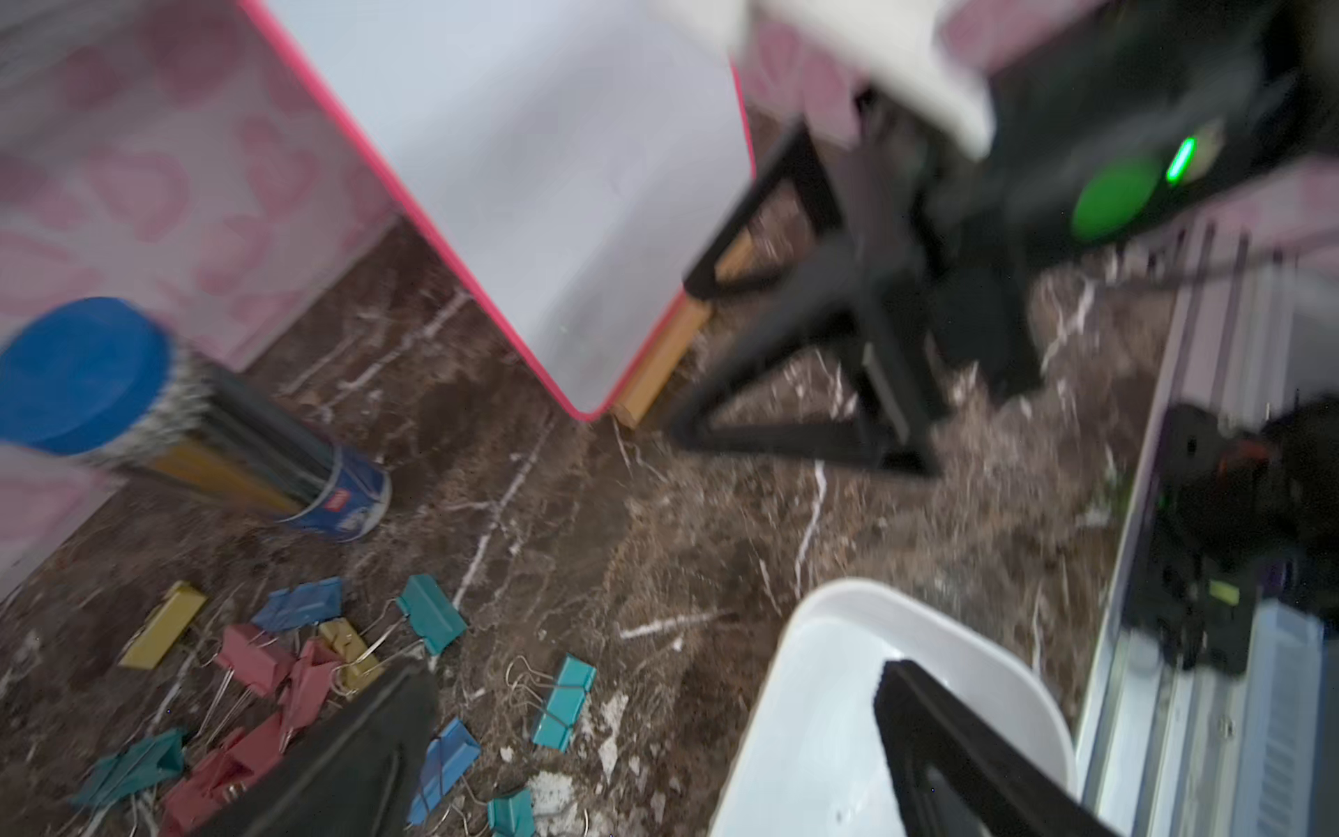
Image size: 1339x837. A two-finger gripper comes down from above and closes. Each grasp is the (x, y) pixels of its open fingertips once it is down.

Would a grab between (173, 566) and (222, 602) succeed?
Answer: No

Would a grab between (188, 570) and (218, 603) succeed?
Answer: No

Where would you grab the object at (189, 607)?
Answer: [[149, 603], [199, 640]]

